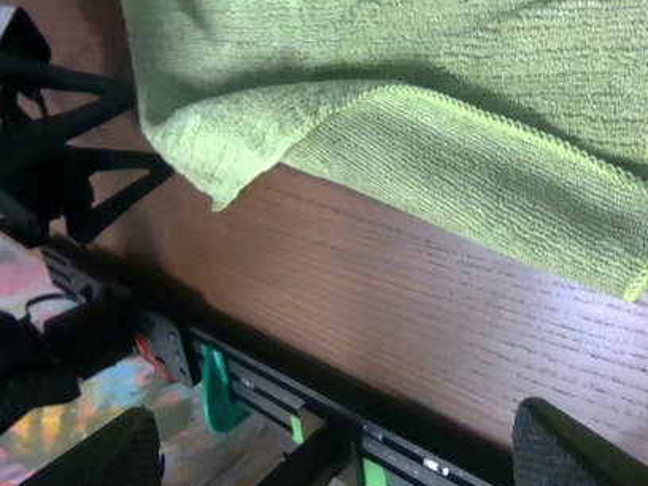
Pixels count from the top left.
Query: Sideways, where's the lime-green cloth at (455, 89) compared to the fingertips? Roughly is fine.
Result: Right 5 cm.
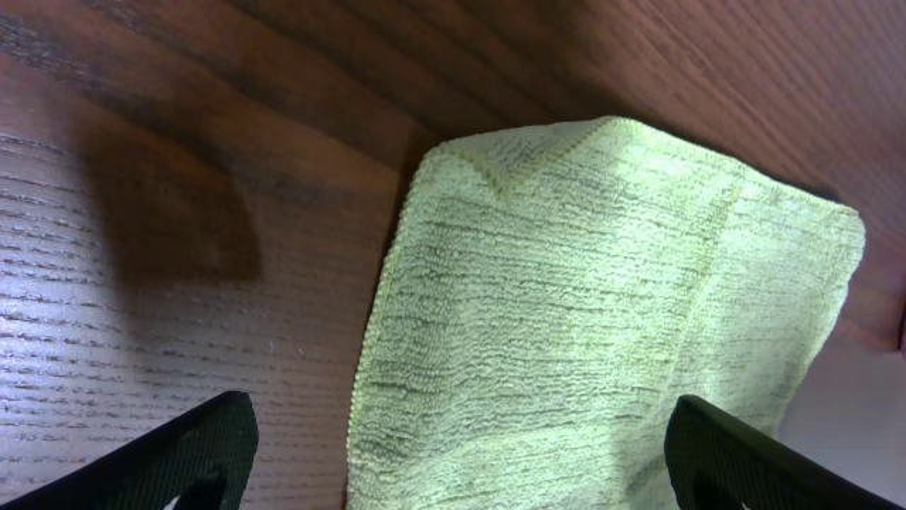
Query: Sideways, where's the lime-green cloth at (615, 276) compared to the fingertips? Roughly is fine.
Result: Right 6 cm.
